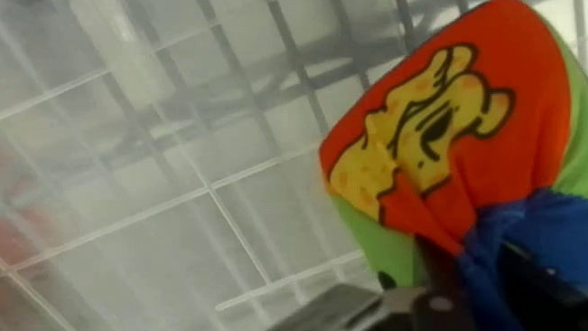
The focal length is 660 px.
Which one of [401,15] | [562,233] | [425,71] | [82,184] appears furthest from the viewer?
[82,184]

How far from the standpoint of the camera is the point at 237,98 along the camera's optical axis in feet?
0.776

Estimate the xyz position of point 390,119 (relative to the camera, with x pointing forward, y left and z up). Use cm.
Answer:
(17.1, -2.5, 1.2)

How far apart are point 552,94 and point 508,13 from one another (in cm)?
2.7

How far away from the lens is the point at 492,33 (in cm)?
16.5

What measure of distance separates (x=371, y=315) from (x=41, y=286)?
196 millimetres

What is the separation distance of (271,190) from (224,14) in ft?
0.242

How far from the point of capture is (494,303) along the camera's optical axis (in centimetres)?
13.8

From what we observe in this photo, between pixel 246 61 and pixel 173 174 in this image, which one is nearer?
pixel 246 61

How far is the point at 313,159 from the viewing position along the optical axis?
0.255 metres

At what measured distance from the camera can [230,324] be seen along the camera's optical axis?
1.000 ft

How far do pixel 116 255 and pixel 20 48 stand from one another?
91 mm

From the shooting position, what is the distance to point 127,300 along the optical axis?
0.287 meters

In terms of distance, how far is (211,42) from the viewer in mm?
223

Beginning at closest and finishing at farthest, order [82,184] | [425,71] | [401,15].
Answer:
[425,71], [401,15], [82,184]

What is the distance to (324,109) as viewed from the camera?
9.54 inches

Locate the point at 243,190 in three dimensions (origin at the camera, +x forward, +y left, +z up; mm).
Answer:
(260, 19, -10)

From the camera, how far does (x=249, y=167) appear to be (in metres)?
0.254

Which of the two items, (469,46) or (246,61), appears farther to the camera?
(246,61)

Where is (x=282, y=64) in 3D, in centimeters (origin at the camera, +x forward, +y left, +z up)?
(23.1, 0.4, 3.4)

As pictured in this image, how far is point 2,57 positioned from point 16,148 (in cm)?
3.4

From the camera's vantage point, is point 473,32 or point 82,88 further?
point 82,88

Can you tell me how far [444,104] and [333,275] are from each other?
147mm
